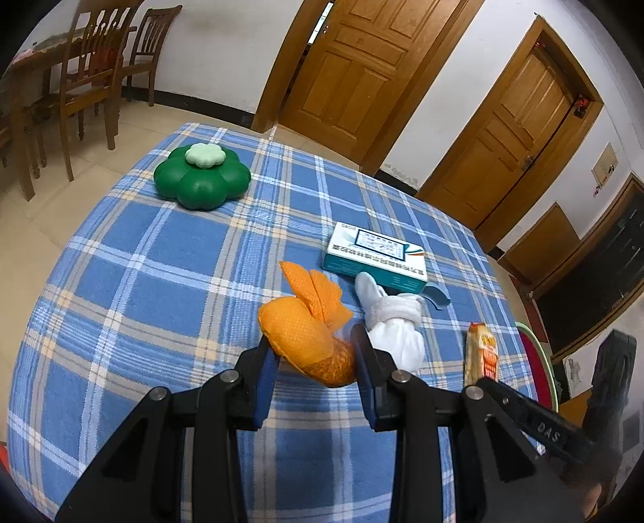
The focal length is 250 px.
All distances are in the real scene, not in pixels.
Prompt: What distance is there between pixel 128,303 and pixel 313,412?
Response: 0.137 meters.

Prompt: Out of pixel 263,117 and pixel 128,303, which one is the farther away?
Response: Pixel 263,117.

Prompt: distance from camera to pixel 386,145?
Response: 1.539 meters.

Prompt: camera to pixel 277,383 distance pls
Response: 0.138 meters.

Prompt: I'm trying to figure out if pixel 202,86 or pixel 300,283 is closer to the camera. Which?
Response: Pixel 300,283.

